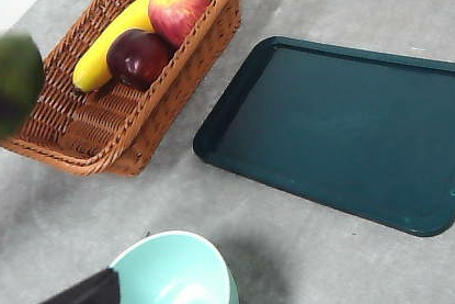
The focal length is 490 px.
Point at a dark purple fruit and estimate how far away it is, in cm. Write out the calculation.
Position in the image: (139, 58)
Edges: (120, 80), (155, 33)
Size in pixels = √((155 − 120)² + (80 − 33)²) = 59 px
Real size ≈ 6.1 cm
Depth = focal length × real size / size in pixels = 490 × 6.1 / 59 = 50.7 cm
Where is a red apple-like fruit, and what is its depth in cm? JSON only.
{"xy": [177, 9], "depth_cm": 51.8}
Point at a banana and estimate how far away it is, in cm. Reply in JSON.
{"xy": [100, 55], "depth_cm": 54.9}
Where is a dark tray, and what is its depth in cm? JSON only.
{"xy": [352, 132], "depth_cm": 44.6}
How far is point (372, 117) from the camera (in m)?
0.45
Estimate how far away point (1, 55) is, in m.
0.29
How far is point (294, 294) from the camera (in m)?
0.39
